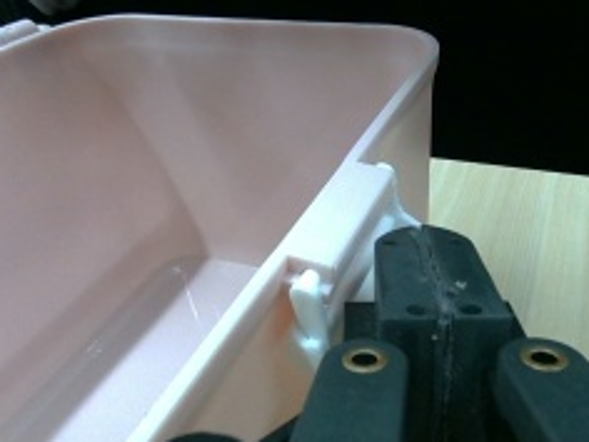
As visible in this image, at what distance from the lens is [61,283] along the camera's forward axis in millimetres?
247

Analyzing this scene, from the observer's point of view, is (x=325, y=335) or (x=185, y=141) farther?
(x=185, y=141)

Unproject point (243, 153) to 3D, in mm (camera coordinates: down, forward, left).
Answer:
(-30, 246, 21)

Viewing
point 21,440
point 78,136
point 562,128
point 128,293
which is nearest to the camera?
point 21,440

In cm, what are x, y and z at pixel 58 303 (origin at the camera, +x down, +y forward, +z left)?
(3.5, 24.7, 9.9)

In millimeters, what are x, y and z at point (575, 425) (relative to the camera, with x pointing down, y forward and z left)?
(22, 52, -29)

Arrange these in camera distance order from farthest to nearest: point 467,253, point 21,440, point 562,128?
point 562,128
point 21,440
point 467,253

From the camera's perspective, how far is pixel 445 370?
7.5cm

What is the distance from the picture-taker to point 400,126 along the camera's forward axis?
12.8cm

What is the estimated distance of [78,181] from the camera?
245mm

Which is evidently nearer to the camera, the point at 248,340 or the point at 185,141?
the point at 248,340

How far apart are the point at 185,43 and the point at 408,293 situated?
6.98 inches

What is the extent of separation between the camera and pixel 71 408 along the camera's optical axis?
0.227m

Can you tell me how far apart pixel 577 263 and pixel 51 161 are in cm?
24.3

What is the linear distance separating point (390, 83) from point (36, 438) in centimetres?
18.7

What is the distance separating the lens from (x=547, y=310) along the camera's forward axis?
0.231 metres

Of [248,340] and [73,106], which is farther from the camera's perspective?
[73,106]

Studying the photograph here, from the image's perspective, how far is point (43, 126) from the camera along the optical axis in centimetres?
22.8

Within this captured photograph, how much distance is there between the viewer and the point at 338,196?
0.287 ft

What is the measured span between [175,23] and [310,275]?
0.176 metres

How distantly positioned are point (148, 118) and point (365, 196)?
0.189 metres

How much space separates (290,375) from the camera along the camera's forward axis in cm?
8.5

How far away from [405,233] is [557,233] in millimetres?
214
